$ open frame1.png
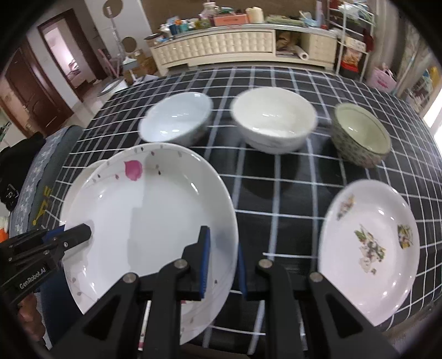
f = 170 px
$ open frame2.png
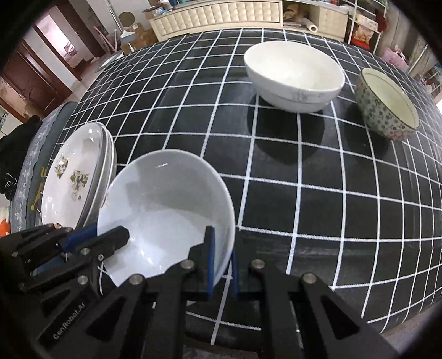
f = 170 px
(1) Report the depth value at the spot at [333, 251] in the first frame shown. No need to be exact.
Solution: 141 mm
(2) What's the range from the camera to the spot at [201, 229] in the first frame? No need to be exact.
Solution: 109 mm
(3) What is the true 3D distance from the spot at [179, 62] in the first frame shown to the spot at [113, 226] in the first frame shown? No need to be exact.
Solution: 1687 mm
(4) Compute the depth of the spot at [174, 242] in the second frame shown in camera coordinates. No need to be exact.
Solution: 135 mm
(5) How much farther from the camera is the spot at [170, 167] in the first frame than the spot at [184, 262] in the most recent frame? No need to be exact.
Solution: 64 mm
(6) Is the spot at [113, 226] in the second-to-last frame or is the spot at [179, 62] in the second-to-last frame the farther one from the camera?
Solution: the spot at [179, 62] in the second-to-last frame
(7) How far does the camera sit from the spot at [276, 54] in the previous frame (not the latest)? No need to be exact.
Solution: 1103 mm
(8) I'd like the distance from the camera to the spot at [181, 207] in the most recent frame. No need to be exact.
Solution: 140 mm
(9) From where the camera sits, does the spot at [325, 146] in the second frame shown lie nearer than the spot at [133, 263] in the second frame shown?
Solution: no
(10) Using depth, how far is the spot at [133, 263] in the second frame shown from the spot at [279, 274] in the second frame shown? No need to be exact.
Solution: 114 mm
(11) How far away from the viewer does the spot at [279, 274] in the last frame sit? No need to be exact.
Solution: 69 mm
